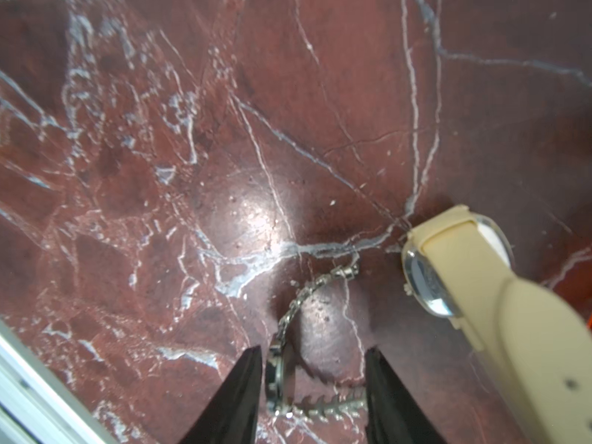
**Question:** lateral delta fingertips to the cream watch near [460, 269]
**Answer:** Right by 1.6 inches.

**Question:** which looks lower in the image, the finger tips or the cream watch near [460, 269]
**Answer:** The finger tips.

